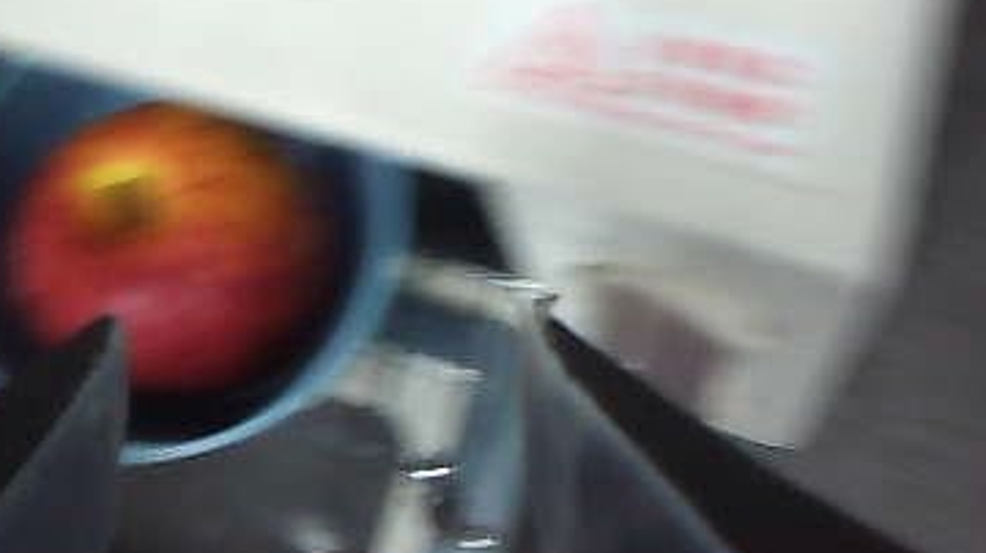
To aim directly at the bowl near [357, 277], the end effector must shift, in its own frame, down.
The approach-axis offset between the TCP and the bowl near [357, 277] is 6 in.
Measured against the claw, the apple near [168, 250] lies left.
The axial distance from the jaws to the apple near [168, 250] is 6 in.
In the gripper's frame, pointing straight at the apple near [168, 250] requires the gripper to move down.
